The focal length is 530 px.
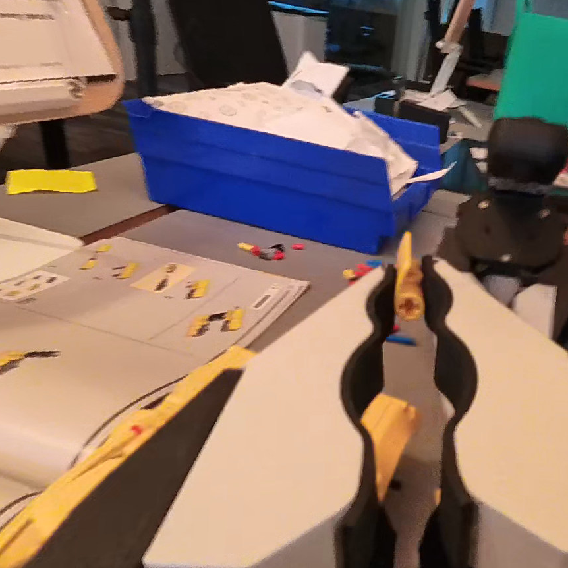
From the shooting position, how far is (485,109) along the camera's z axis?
1.541 metres

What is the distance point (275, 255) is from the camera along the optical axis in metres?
0.521

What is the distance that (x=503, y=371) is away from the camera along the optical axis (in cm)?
8.7

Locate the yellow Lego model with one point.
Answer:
(59,498)

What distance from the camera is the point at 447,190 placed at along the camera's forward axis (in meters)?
0.763

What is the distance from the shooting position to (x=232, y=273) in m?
0.491

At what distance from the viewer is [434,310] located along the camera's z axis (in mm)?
121

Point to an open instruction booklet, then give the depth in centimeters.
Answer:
(11,340), 35.8 centimeters

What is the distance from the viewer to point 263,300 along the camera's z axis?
44.8 centimetres
